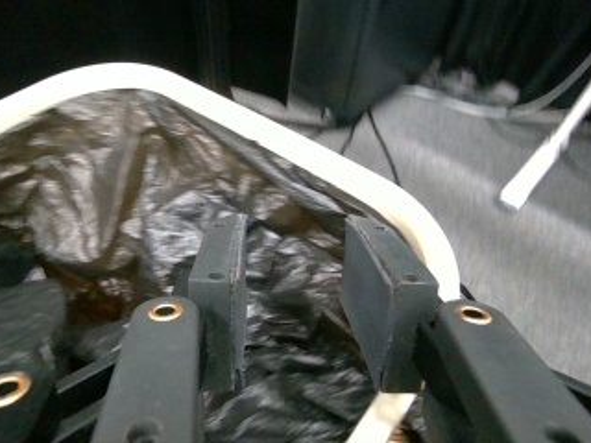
**Would you say the spot at pixel 361,290 is behind the spot at pixel 80,274, depth-wise, from the camera's view?
(A) No
(B) Yes**
(A) No

**Depth of the spot at pixel 244,56 from the viewer?
(A) 143.9 centimetres
(B) 77.9 centimetres**
(A) 143.9 centimetres

**So how far away from us is the spot at pixel 444,32 in this picture?
(A) 482.1 centimetres
(B) 178.3 centimetres
(C) 293.2 centimetres**
(B) 178.3 centimetres

**Give the depth of the spot at pixel 553,325 relative to the camera.
(A) 113.2 centimetres
(B) 57.1 centimetres
(C) 445.2 centimetres
(D) 224.5 centimetres**
(A) 113.2 centimetres

**Could you tell me how far apart the spot at pixel 21,19 and the spot at pixel 200,23 really are?
(A) 52.0 centimetres
(B) 19.1 centimetres
(C) 85.8 centimetres
(D) 31.5 centimetres**
(A) 52.0 centimetres

**Which is nearer to the camera, would you say: the spot at pixel 200,23 or the spot at pixel 21,19?
(A) the spot at pixel 200,23
(B) the spot at pixel 21,19**
(B) the spot at pixel 21,19

**What distance is there between the spot at pixel 80,274 and the spot at pixel 444,32?
(A) 196.2 centimetres
(B) 89.4 centimetres**
(A) 196.2 centimetres

**The spot at pixel 244,56 and the spot at pixel 361,290: distance?
(A) 149.8 centimetres
(B) 310.3 centimetres
(C) 72.3 centimetres**
(A) 149.8 centimetres

